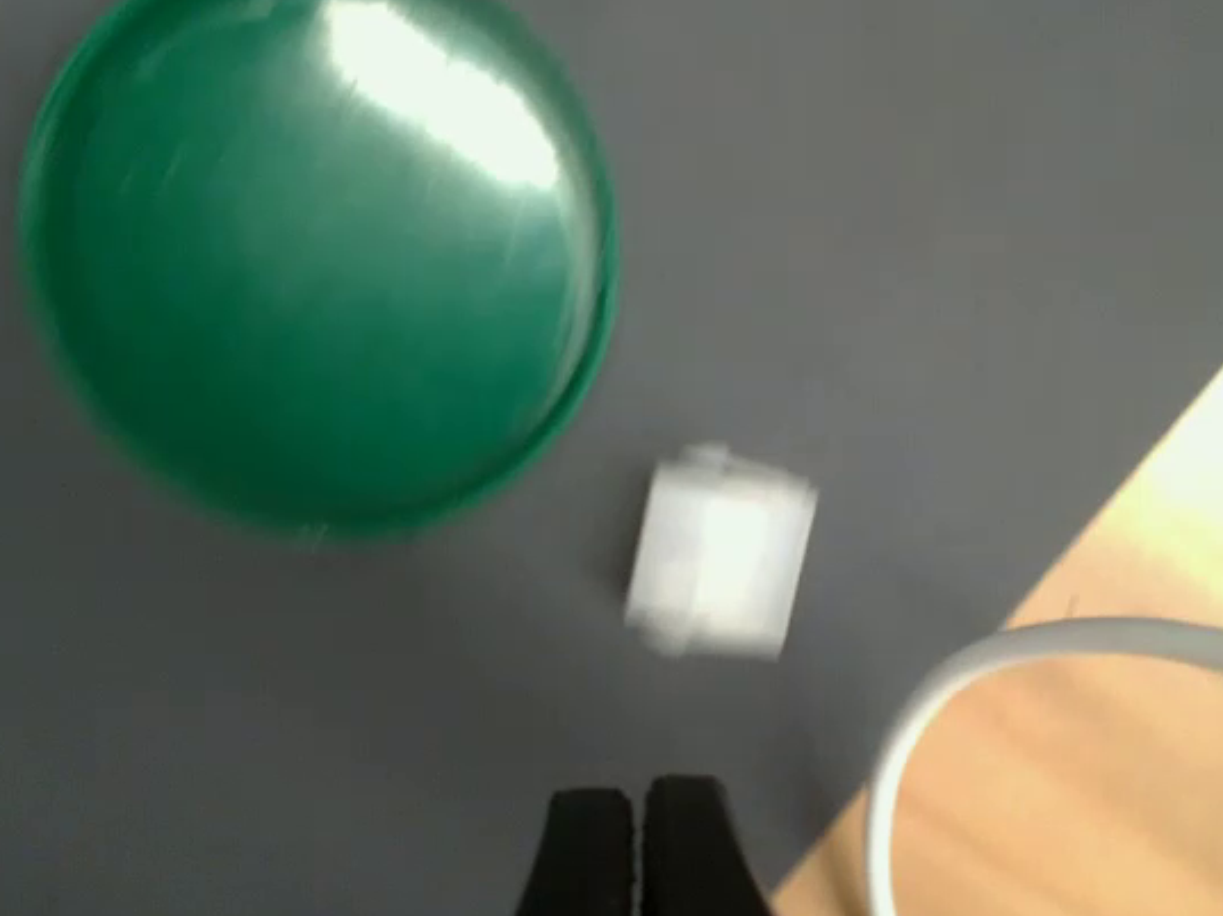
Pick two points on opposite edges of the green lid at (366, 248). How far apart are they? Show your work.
Physical size ≈ 9.0 cm
Endpoints: (23, 248), (616, 248)
Size in the image = 616 - 23 = 593 px
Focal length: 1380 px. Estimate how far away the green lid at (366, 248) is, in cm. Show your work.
Depth = focal length * physical size / size in the image = 1380 * 9.0 / 593 = 20.9 cm
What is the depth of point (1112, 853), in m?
0.226
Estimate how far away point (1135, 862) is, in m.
0.226
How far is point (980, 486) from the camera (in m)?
0.215
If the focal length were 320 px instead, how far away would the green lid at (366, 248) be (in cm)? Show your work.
Depth = focal length * physical size / size in the image = 320 * 9.0 / 593 = 4.9 cm
